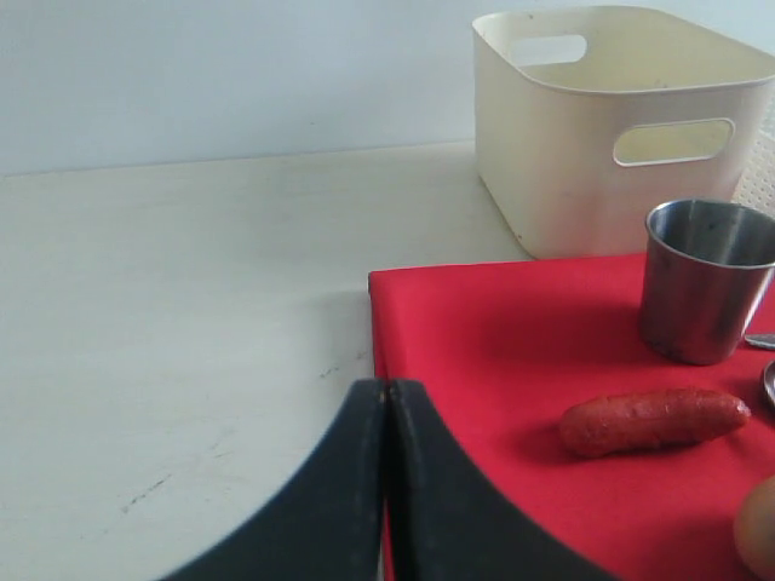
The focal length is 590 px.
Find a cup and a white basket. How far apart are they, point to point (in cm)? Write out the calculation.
Cup: pixel (711, 248), depth ≈ 38.3 cm
White basket: pixel (627, 127), depth ≈ 41.3 cm
Offset across the image ≈ 9.3 cm
Depth offset = 41.3 − 38.3 = 3.0 cm
Total distance = √(offset across the image² + depth offset²) = √(9.3² + 3.0²) = 9.8 cm
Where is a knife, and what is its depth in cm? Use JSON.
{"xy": [765, 339], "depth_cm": 38.6}
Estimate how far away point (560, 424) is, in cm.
32.4
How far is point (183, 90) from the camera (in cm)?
63.4
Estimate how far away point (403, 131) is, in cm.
69.9
